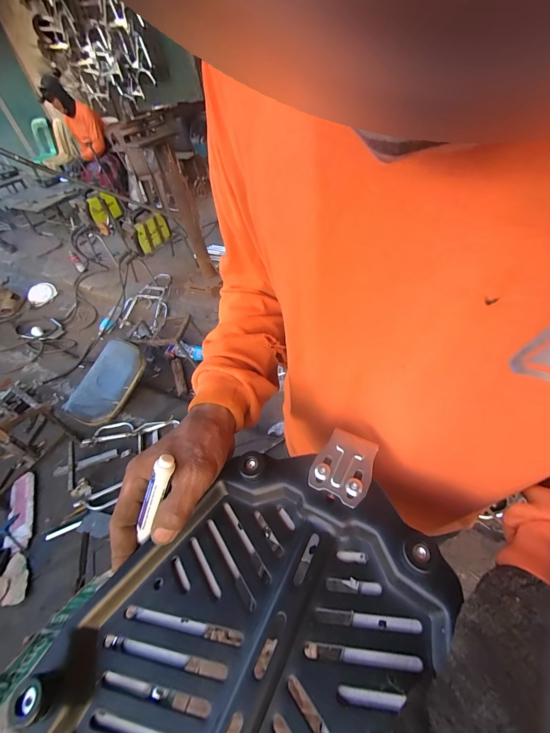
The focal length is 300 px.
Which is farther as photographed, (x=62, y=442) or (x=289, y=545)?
(x=62, y=442)

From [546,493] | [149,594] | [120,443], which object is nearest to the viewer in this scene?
[546,493]

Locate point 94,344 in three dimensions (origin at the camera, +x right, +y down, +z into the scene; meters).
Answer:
(-1.281, -0.156, 2.135)

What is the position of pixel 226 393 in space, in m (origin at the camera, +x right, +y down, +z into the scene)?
(-0.046, 0.026, 0.287)

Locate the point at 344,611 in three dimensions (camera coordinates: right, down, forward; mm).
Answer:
(46, 163, 200)

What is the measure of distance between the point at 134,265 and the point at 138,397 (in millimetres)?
1154

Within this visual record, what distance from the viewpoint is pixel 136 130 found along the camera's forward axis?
4.970 feet

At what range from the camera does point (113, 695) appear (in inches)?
7.69

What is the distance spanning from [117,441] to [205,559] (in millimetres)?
1461

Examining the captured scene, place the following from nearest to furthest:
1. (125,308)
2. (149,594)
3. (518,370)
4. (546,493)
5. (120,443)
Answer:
(518,370), (546,493), (149,594), (120,443), (125,308)

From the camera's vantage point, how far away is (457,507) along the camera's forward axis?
25.7 cm

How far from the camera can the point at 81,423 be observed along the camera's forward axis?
1.601 metres

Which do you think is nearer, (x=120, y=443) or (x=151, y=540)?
(x=151, y=540)

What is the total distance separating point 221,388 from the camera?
28.8 cm

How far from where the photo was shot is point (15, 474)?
1.430 meters

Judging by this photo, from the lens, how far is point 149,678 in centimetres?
19.9

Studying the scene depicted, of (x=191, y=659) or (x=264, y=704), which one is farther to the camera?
(x=191, y=659)

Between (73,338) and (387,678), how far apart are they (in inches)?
106.30

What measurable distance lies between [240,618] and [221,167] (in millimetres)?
331

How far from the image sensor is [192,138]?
2.283 meters

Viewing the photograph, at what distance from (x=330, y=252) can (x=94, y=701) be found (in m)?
0.319

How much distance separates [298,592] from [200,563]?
3.11 inches

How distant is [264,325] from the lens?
1.140 ft
